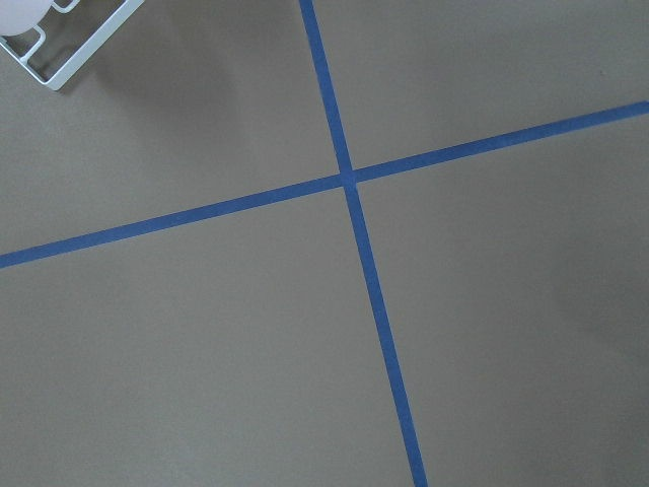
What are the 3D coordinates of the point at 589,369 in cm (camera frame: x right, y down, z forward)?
(20.1, 9.4, 35.8)

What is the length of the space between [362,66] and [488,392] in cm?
26.7

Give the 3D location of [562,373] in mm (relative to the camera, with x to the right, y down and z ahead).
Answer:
(180, 97, 358)

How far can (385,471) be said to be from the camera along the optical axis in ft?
1.189

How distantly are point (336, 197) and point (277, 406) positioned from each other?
168 mm

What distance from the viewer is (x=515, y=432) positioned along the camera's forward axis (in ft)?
1.180

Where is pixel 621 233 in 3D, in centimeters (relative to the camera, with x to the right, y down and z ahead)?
(22.4, -0.9, 35.6)

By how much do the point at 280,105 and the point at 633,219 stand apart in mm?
282

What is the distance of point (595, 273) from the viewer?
357mm

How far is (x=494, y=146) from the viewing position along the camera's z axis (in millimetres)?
359

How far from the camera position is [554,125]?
357 mm

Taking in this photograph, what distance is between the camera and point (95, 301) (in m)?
0.368

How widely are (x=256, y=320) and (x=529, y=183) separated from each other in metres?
0.234

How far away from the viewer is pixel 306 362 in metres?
0.364

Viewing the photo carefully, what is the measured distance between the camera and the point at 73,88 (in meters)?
0.367

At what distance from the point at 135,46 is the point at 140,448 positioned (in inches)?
12.34

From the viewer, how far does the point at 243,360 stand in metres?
0.365

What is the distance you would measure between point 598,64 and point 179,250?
350 mm
